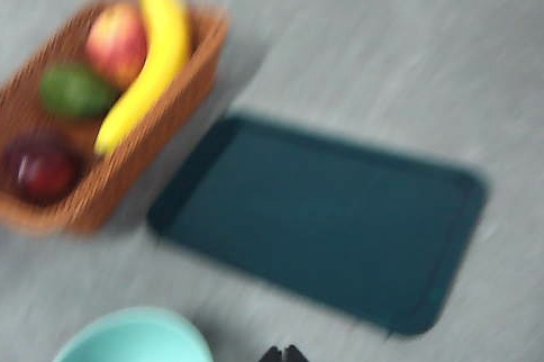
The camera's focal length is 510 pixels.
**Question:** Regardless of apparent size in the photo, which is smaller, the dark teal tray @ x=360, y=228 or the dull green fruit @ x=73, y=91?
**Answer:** dull green fruit

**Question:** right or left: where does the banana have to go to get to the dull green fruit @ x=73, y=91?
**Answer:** left

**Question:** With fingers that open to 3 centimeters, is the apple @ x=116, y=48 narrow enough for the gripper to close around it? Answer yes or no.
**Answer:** no

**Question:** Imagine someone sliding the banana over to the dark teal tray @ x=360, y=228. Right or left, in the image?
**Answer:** right

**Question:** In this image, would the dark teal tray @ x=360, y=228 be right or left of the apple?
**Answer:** right

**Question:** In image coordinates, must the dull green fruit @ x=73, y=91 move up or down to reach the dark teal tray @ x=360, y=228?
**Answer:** down

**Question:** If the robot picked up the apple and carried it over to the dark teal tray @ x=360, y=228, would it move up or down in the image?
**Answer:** down

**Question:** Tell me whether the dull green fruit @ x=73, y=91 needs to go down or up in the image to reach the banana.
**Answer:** up

